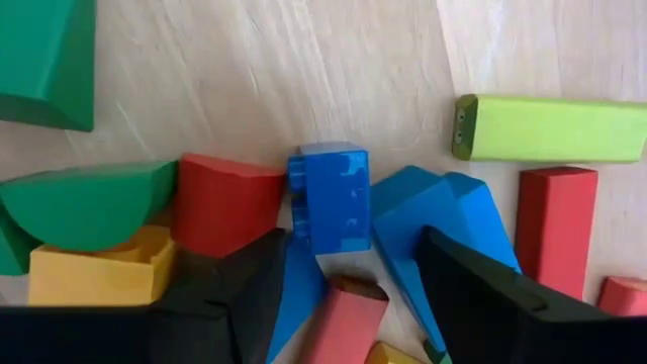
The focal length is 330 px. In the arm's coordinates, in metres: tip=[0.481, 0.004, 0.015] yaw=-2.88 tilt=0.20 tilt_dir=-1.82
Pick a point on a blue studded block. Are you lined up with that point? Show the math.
Blue studded block: at (331, 197)
Spot straight below the gripper: (356, 239)
Gap right in the image: about -0.010 m
Gap up in the image: about 0.017 m
Image right, in the arm's axes = (cos(yaw), sin(yaw)) = (cos(-2.88), sin(-2.88)) = (-0.966, -0.259)
Image up, in the arm's axes = (-sin(yaw), cos(yaw)) = (0.259, -0.966)
Move = gap right * image right + gap up * image up = -0.010 * (-0.966, -0.259) + 0.017 * (0.259, -0.966) = (0.014, -0.014) m
Target = tip + move = (0.481, 0.004) + (0.014, -0.014) = (0.495, -0.010) m
Length of the move = sqrt(0.014^2 + (-0.014)^2) = 0.01980 m
Lined up (within 0.02 m)? 0.01980 < 0.02, so yes
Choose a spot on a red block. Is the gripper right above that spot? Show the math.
Red block: at (224, 205)
Spot straight below the gripper: (356, 239)
Gap right in the image: about -0.040 m
Gap up in the image: about 0.014 m
Image right, in the arm's axes = (cos(yaw), sin(yaw)) = (cos(-2.88), sin(-2.88)) = (-0.966, -0.259)
Image up, in the arm's axes = (-sin(yaw), cos(yaw)) = (0.259, -0.966)
Move = gap right * image right + gap up * image up = -0.040 * (-0.966, -0.259) + 0.014 * (0.259, -0.966) = (0.042, -0.003) m
Target = tip + move = (0.481, 0.004) + (0.042, -0.003) = (0.523, 0.001) m
Length of the move = sqrt(0.042^2 + (-0.003)^2) = 0.042 m
Lined up (within 0.02 m)? 0.042 >= 0.02, so no
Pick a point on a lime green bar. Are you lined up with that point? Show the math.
Lime green bar: at (551, 128)
Spot straight below the gripper: (356, 239)
Gap right in the image: about 0.072 m
Gap up in the image: about 0.036 m
Image right, in the arm's axes = (cos(yaw), sin(yaw)) = (cos(-2.88), sin(-2.88)) = (-0.966, -0.259)
Image up, in the arm's axes = (-sin(yaw), cos(yaw)) = (0.259, -0.966)
Move = gap right * image right + gap up * image up = 0.072 * (-0.966, -0.259) + 0.036 * (0.259, -0.966) = (-0.060, -0.053) m
Target = tip + move = (0.481, 0.004) + (-0.060, -0.053) = (0.421, -0.049) m
Length of the move = sqrt((-0.060)^2 + (-0.053)^2) = 0.080 m
Lined up (within 0.02 m)? 0.080 >= 0.02, so no
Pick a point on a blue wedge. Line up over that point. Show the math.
Blue wedge: at (435, 218)
Spot straight below the gripper: (356, 239)
Gap right in the image: about 0.024 m
Gap up in the image: about 0.008 m
Image right, in the arm's axes = (cos(yaw), sin(yaw)) = (cos(-2.88), sin(-2.88)) = (-0.966, -0.259)
Image up, in the arm's axes = (-sin(yaw), cos(yaw)) = (0.259, -0.966)
Move = gap right * image right + gap up * image up = 0.024 * (-0.966, -0.259) + 0.008 * (0.259, -0.966) = (-0.021, -0.014) m
Target = tip + move = (0.481, 0.004) + (-0.021, -0.014) = (0.460, -0.010) m
Length of the move = sqrt((-0.021)^2 + (-0.014)^2) = 0.025 m
Lined up already (within 0.02 m)? 0.025 >= 0.02, so no
